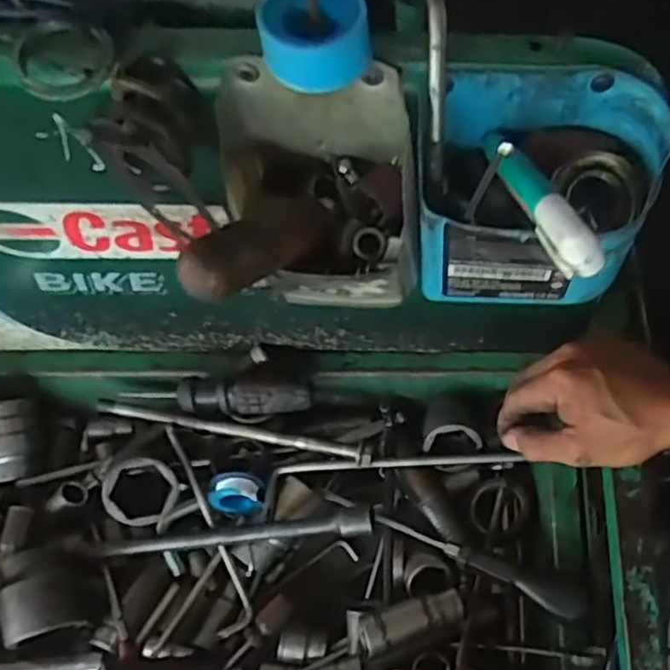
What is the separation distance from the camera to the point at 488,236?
0.31 m

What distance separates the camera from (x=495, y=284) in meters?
0.35

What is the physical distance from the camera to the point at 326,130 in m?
0.35

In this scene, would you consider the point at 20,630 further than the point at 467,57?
Yes

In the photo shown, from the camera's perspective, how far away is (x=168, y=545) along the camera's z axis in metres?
0.55

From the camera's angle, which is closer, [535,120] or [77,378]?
[535,120]

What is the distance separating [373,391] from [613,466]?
232mm

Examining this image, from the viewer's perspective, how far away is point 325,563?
56.5 centimetres

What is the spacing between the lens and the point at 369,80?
31.9cm

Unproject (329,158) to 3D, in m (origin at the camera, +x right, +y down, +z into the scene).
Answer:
(0.001, -0.087, 0.370)

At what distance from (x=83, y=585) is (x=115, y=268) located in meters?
0.26

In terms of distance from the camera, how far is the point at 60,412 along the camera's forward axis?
0.65 m

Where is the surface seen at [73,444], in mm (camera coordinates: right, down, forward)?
(-225, 104, 641)

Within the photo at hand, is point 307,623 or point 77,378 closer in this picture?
point 307,623

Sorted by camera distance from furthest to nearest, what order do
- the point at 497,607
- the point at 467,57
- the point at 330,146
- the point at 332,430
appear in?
1. the point at 332,430
2. the point at 497,607
3. the point at 330,146
4. the point at 467,57

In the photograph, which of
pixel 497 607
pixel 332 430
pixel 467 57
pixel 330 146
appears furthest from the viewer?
pixel 332 430

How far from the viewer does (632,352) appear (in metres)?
0.46

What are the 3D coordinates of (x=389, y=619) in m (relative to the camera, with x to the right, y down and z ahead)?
(0.041, 0.210, 0.471)

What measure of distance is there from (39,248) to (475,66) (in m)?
0.31

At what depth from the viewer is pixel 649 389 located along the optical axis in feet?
1.36

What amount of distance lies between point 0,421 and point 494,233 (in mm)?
460

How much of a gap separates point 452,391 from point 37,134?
35.4 cm

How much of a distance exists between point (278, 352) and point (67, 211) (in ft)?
0.65
